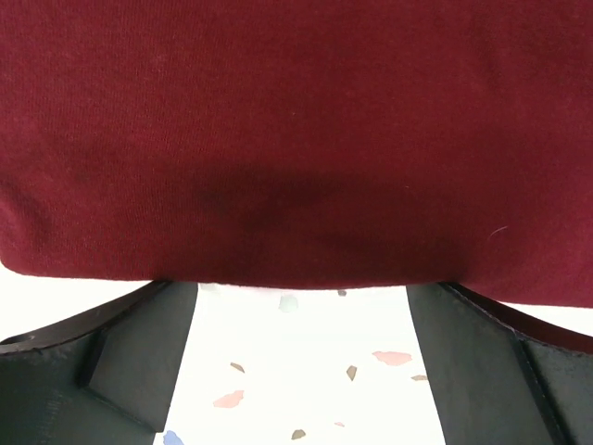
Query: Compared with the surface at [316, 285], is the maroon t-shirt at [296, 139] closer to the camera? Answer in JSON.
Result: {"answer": true}
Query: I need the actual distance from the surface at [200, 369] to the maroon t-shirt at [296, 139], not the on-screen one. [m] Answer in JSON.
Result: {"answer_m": 0.13}
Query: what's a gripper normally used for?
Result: grasping and holding objects
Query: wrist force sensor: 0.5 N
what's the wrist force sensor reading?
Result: 0.5 N
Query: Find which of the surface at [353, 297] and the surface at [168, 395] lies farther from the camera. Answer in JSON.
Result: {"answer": "surface at [353, 297]"}
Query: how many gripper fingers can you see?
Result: There are two gripper fingers in view.
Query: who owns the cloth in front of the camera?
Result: can't tell from the photo
